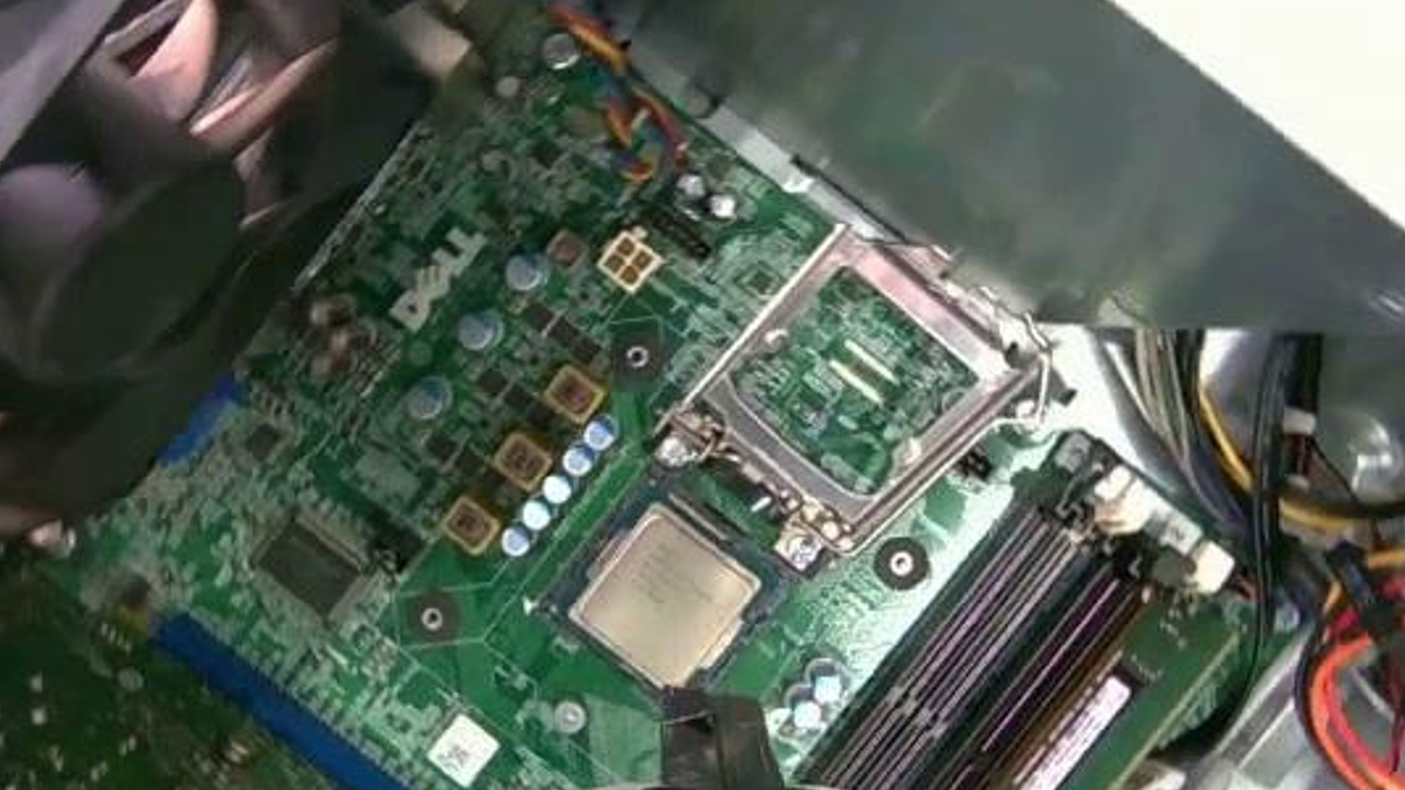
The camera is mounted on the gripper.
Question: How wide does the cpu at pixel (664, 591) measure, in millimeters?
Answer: ~32 mm

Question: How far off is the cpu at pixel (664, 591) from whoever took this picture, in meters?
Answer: ~0.230 m

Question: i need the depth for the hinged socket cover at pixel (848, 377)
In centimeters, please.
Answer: ~23.6 cm

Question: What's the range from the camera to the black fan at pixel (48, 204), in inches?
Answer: ~4.7 in

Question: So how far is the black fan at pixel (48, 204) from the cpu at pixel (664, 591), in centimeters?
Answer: ~15.1 cm

